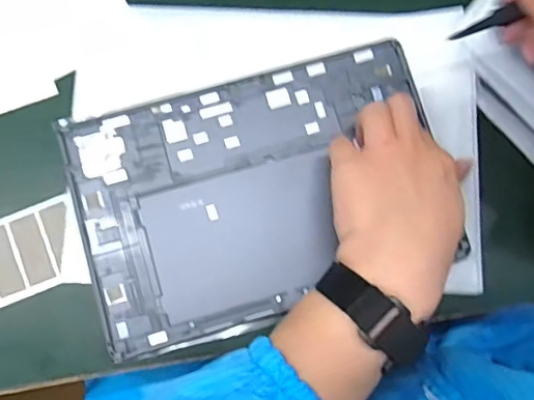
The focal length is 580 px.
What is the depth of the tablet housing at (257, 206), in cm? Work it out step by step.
Opposite edges: (76, 211), (429, 125)
Actual size ≈ 25.9 cm
Apparent size = sqrt((429 - 76)^2 + (211 - 125)^2) = 363 px
Depth = focal length * actual size / apparent size = 580 * 25.9 / 363 = 41.4 cm
